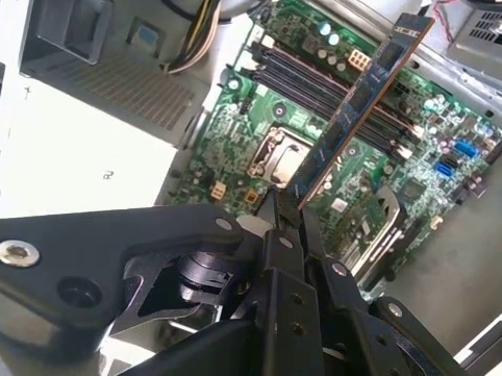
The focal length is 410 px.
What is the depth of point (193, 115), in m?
0.27
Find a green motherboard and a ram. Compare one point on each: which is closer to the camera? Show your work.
Green motherboard: at (247, 141), depth ≈ 36.5 cm
Ram: at (361, 97), depth ≈ 14.9 cm
Depths: 14.9 < 36.5
Closer: ram
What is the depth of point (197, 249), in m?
0.10
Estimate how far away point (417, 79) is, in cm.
33.9
